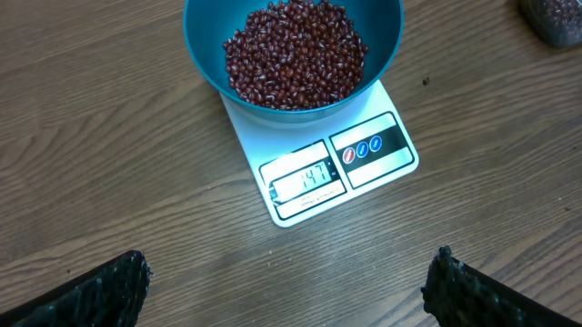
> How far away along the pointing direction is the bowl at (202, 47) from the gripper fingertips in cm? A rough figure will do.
Approximately 18cm
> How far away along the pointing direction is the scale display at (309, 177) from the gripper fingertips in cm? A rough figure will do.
Approximately 17cm
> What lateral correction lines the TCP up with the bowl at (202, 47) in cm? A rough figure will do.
7cm left
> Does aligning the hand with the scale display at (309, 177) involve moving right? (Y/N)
Y
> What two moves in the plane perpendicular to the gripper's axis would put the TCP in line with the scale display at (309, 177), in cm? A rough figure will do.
2cm right, then 6cm down
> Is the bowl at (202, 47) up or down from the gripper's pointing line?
Up
